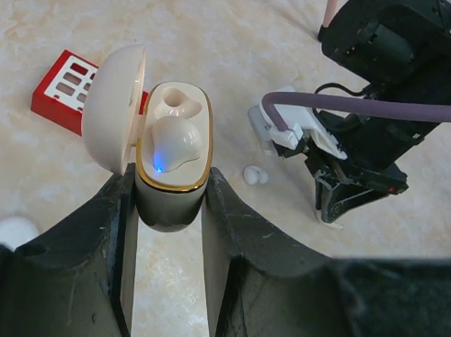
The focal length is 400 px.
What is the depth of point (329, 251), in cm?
43.2
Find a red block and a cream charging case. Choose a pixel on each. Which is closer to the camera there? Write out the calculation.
Red block: pixel (60, 93), depth ≈ 37.3 cm
Cream charging case: pixel (168, 132), depth ≈ 11.7 cm
Comparison: 11.7 < 37.3
Closer: cream charging case
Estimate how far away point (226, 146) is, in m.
0.452
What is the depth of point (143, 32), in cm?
49.4
